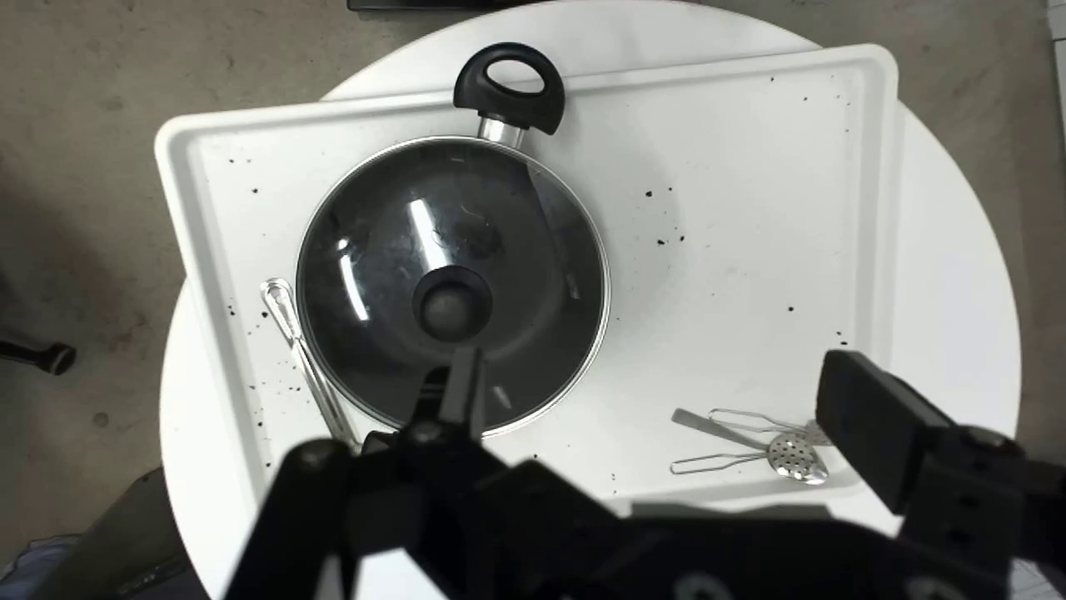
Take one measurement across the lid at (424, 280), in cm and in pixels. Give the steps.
True size: about 26.1 cm
Edges: (296, 275), (604, 289)
Size in pixels = sqrt((604 - 296)^2 + (289 - 275)^2) = 308 px
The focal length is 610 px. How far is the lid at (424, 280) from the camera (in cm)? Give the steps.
Depth = focal length * true size / size in pixels = 610 * 26.1 / 308 = 51.7 cm
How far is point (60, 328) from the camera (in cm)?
142.0
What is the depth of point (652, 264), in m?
0.60
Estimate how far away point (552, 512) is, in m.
0.09
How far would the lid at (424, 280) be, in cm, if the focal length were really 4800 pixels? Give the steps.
Depth = focal length * true size / size in pixels = 4800 * 26.1 / 308 = 406.8 cm
